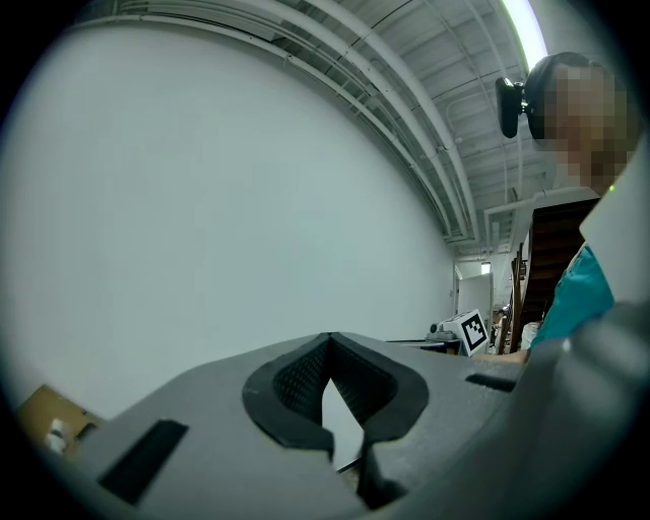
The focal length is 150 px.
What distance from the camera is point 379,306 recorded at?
0.829 meters

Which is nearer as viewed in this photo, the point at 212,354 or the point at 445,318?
the point at 212,354

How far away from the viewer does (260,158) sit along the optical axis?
495mm

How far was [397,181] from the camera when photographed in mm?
1156

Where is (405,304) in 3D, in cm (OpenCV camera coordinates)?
(59.4, 33.4, 103.3)

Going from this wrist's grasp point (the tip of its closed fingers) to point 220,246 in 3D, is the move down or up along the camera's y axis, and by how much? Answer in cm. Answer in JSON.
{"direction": "up", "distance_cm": 9.2}

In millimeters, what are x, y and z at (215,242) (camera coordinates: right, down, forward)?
(-327, -50, 400)

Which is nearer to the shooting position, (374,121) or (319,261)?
(319,261)

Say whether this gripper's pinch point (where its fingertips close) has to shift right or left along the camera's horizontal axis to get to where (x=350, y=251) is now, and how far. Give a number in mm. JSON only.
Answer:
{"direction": "right", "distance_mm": 115}

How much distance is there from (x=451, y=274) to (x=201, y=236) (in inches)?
122.94

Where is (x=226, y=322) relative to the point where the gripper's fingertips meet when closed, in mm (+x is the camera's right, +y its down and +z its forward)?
(-305, 139, 288)

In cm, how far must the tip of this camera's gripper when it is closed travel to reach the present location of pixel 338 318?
57.9

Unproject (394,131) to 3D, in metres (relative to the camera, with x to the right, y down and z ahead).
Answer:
(0.547, -1.010, 0.941)

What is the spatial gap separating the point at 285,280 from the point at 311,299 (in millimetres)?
126

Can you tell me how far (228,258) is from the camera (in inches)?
16.51

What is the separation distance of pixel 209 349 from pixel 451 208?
97.23 inches

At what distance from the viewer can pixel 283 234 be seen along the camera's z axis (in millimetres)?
536

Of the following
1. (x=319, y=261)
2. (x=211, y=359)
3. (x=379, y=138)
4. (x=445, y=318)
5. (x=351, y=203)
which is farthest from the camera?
(x=445, y=318)

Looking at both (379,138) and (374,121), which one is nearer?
(374,121)

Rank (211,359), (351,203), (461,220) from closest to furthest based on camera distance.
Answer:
(211,359) → (351,203) → (461,220)

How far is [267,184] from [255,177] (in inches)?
2.00

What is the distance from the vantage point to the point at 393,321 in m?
0.913

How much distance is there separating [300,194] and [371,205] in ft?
1.560

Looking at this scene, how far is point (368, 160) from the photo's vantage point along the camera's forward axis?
0.919 metres

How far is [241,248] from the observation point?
44.5 cm

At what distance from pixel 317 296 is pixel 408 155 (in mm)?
1277

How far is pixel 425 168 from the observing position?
122.2cm
